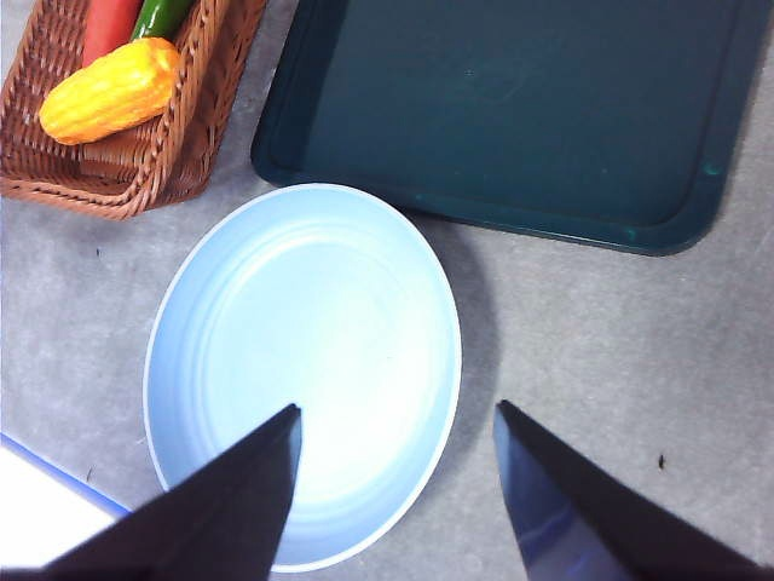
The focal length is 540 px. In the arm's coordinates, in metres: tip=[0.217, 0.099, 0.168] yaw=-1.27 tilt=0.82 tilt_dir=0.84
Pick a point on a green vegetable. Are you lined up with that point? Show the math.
Green vegetable: pixel (160, 18)
Going straight down, the gripper lands at: (550, 442)
Error right in the picture ≈ -0.235 m
Error up in the picture ≈ 0.283 m
Picture right, in the arm's axes = (cos(yaw), sin(yaw)) = (cos(-1.27), sin(-1.27)) = (0.296, -0.955)
Picture up, in the arm's axes = (-sin(yaw), cos(yaw)) = (0.955, 0.296)
Move = error right × picture right + error up × picture up = -0.235 × (0.296, -0.955) + 0.283 × (0.955, 0.296) = (0.201, 0.308) m
Target = tip + move = (0.217, 0.099) + (0.201, 0.308) = (0.418, 0.407) m
Length of the move = √(0.201² + 0.308²) = 0.368 m
Lined up (within 0.02 m)? 0.368 ≥ 0.02, so no
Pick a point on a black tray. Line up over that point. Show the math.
Black tray: pixel (576, 120)
Going straight down, the gripper lands at: (550, 442)
Error right in the picture ≈ 0.026 m
Error up in the picture ≈ 0.151 m
Picture right, in the arm's axes = (cos(yaw), sin(yaw)) = (cos(-1.27), sin(-1.27)) = (0.296, -0.955)
Picture up, in the arm's axes = (-sin(yaw), cos(yaw)) = (0.955, 0.296)
Move = error right × picture right + error up × picture up = 0.026 × (0.296, -0.955) + 0.151 × (0.955, 0.296) = (0.152, 0.020) m
Target = tip + move = (0.217, 0.099) + (0.152, 0.020) = (0.369, 0.119) m
Length of the move = √(0.152² + 0.020²) = 0.153 m
Lined up to begin with (within 0.02 m)? 0.153 ≥ 0.02, so no
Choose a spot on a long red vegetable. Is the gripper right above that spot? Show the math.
Long red vegetable: pixel (109, 35)
Going straight down, the gripper lands at: (550, 442)
Error right in the picture ≈ -0.273 m
Error up in the picture ≈ 0.276 m
Picture right, in the arm's axes = (cos(yaw), sin(yaw)) = (cos(-1.27), sin(-1.27)) = (0.296, -0.955)
Picture up, in the arm's axes = (-sin(yaw), cos(yaw)) = (0.955, 0.296)
Move = error right × picture right + error up × picture up = -0.273 × (0.296, -0.955) + 0.276 × (0.955, 0.296) = (0.183, 0.342) m
Target = tip + move = (0.217, 0.099) + (0.183, 0.342) = (0.400, 0.441) m
Length of the move = √(0.183² + 0.342²) = 0.388 m
Lined up (within 0.02 m)? 0.388 ≥ 0.02, so no
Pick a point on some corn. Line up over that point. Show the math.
Corn: pixel (125, 87)
Going straight down, the gripper lands at: (550, 442)
Error right in the picture ≈ -0.239 m
Error up in the picture ≈ 0.219 m
Picture right, in the arm's axes = (cos(yaw), sin(yaw)) = (cos(-1.27), sin(-1.27)) = (0.296, -0.955)
Picture up, in the arm's axes = (-sin(yaw), cos(yaw)) = (0.955, 0.296)
Move = error right × picture right + error up × picture up = -0.239 × (0.296, -0.955) + 0.219 × (0.955, 0.296) = (0.138, 0.293) m
Target = tip + move = (0.217, 0.099) + (0.138, 0.293) = (0.355, 0.392) m
Length of the move = √(0.138² + 0.293²) = 0.324 m
Lined up to begin with (within 0.02 m)? 0.324 ≥ 0.02, so no
